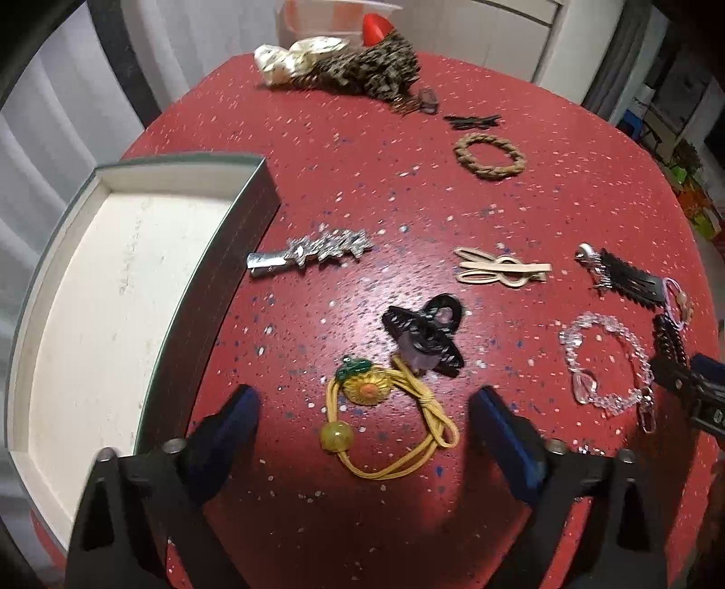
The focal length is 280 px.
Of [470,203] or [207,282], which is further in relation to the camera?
[470,203]

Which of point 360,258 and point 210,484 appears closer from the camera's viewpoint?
point 210,484

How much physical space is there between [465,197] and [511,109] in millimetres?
180

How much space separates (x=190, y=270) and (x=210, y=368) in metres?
0.057

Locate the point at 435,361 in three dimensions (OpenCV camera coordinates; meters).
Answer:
(0.027, 0.020, 0.104)

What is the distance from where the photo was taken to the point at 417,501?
0.098m

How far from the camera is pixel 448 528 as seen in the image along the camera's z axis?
9.3 cm

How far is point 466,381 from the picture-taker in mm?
117

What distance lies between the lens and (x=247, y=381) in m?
0.117

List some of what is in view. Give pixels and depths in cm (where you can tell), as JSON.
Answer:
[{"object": "beige bunny clip", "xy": [498, 271], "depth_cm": 13.5}, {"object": "braided brown ring", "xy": [490, 156]}, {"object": "flower charm", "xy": [367, 387], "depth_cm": 10.7}, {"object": "empty white tray", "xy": [113, 290]}, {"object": "silver sparkly clip", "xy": [313, 253], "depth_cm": 13.1}]

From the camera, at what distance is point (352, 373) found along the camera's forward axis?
105mm

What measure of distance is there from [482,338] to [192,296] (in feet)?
0.427

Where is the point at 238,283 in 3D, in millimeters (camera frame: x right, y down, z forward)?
(-65, -13, 132)

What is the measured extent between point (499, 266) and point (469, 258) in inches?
0.67

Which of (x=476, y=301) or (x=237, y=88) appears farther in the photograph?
(x=237, y=88)

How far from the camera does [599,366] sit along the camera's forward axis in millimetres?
118

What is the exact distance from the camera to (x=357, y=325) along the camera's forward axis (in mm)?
127

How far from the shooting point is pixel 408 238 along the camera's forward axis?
0.143 meters
